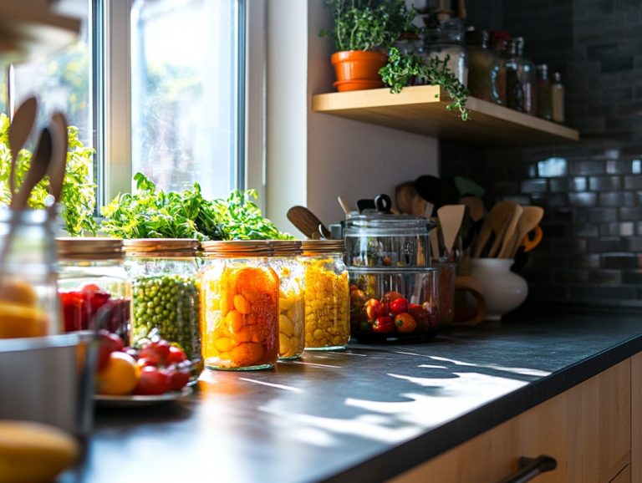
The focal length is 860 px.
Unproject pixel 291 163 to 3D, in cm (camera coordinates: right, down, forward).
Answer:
(-7, -19, 212)

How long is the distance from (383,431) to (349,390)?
26 centimetres

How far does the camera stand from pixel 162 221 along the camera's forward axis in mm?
1594

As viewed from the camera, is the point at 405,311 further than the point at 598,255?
No

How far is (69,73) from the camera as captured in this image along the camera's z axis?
1664mm

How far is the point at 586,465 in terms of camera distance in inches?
60.0

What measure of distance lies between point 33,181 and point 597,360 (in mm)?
1018

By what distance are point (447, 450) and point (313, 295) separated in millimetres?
699

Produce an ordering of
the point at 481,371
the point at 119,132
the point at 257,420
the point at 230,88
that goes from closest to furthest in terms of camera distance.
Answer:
the point at 257,420
the point at 481,371
the point at 119,132
the point at 230,88

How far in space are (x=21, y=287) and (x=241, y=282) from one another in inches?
22.3

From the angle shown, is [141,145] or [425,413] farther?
[141,145]

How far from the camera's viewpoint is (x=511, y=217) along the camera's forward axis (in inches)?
96.9

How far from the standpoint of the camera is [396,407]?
3.63 ft

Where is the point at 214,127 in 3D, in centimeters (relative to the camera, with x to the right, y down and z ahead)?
(-25, -27, 206)

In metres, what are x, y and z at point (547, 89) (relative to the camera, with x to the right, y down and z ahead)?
(0.68, -0.46, 2.59)

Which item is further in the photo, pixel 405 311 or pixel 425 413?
pixel 405 311

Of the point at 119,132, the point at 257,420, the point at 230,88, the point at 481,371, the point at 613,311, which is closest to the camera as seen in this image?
the point at 257,420

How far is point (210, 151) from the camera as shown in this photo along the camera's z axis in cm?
204

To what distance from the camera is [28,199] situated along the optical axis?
124 cm

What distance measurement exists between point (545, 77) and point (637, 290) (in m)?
0.72

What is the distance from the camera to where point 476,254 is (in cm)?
244

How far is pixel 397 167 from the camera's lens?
8.14 ft

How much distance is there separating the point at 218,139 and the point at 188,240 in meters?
0.76
